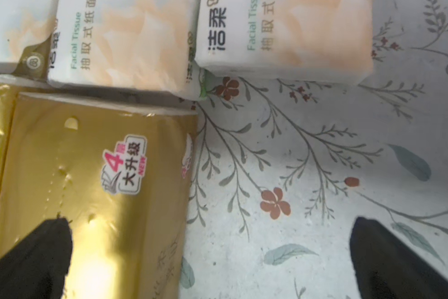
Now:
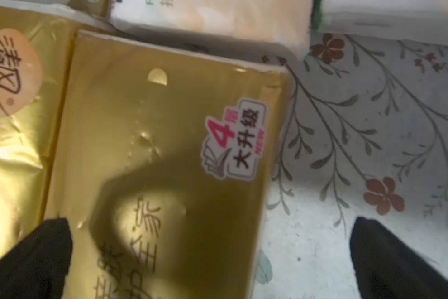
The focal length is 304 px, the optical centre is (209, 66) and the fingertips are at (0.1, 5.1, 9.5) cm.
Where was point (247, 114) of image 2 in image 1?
[132, 146]
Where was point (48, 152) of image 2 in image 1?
out of view
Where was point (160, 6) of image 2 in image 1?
[81, 69]
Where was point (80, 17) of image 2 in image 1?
[22, 82]
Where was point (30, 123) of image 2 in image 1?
out of view
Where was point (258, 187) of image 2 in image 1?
[143, 199]
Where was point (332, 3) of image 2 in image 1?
[200, 60]
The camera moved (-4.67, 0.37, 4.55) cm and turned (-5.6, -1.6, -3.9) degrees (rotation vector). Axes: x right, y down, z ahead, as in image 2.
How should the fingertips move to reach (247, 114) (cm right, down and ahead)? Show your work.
Same point in image 1: (132, 146)
Lens distortion: small
Corrected for the turn = (132, 146) rotated by (5.6, 1.6, 3.9) degrees = (138, 110)
Shift in x = 138 - 247 = -109 px
Pixels from centre = 138 - 209 = -71 px
Depth = (focal length * move right - pixels from centre * move ahead) / shift = (304 * (-4.67) - (-71) * 4.55) / (-109) = (-1419.68 - (-323.05)) / (-109) = -1096.63 / (-109) = 10.1 cm
Right of the camera = (x - centre x) * depth / focal length = (247 - 209) * 10.1 / 304 = 1.3 cm
Down from the camera = (y - centre y) * depth / focal length = (114 - 66) * 10.1 / 304 = 1.6 cm
Offset = (right, down, depth) - fingertips = (1.3, 1.6, 10.1) - (0.1, 5.1, 9.5) = (1.2, -3.5, 0.6) cm
Would the fingertips close on that exact spot? no
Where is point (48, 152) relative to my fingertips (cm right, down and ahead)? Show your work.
Same point in image 1: out of view, so can't triangulate
Depth by eye ≈ 12.1 cm
Right of the camera ≈ -6.4 cm
Down from the camera ≈ 3.2 cm
Offset = (right, down, depth) - fingertips = (-6.4, 3.2, 12.1) - (0.1, 5.1, 9.5) = (-6.5, -1.9, 2.6) cm
Would the fingertips close on that exact spot? no
